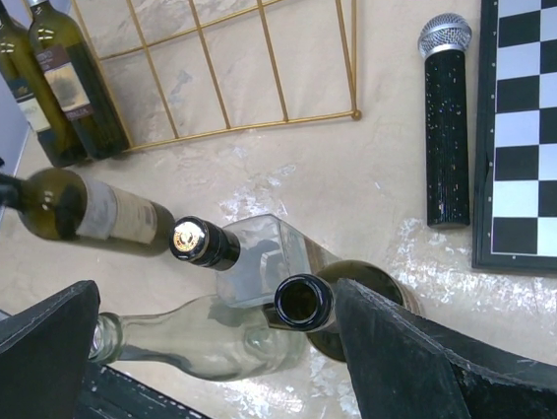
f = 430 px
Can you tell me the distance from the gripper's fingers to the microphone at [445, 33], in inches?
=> 17.5 in
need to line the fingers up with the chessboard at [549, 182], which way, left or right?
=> right
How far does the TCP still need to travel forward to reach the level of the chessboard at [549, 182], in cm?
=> 22.1 cm
